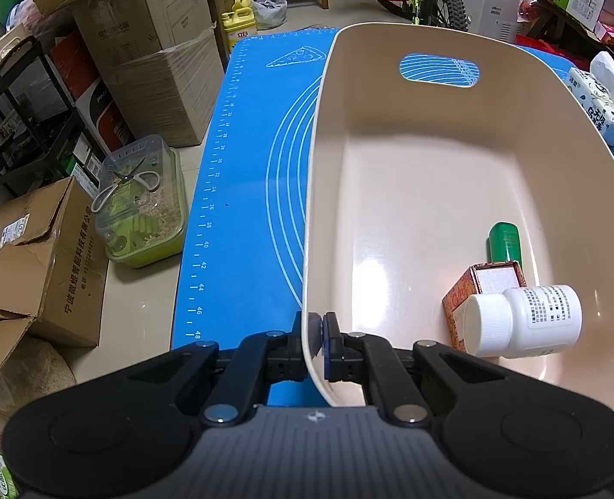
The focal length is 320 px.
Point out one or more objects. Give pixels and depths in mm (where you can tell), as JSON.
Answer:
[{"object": "white pill bottle", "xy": [528, 321], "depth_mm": 142}, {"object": "clear tub", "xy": [142, 207]}, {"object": "beige plastic bin", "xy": [317, 202]}, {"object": "small orange box", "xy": [485, 289]}, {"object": "green tube", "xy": [504, 241], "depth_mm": 218}]

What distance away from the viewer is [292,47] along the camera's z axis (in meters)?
0.427

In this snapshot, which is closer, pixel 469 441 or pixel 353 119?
pixel 469 441

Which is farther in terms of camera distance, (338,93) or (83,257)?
(83,257)

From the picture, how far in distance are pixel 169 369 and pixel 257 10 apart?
178.0cm

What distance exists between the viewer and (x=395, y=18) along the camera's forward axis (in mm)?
1434

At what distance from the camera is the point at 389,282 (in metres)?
0.237

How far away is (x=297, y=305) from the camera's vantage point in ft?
0.774

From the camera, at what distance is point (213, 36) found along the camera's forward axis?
947 millimetres

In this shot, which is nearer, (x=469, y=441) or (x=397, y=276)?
(x=469, y=441)

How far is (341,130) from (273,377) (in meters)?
0.232

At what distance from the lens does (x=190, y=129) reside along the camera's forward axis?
36.53 inches

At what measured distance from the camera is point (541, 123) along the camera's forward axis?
0.223m

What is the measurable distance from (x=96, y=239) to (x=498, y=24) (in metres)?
1.829

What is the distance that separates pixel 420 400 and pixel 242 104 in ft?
1.249

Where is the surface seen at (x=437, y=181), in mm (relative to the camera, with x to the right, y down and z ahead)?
(122, -64, 281)

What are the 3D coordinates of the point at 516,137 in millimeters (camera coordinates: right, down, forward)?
(215, -116, 267)

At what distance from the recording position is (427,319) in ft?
0.721
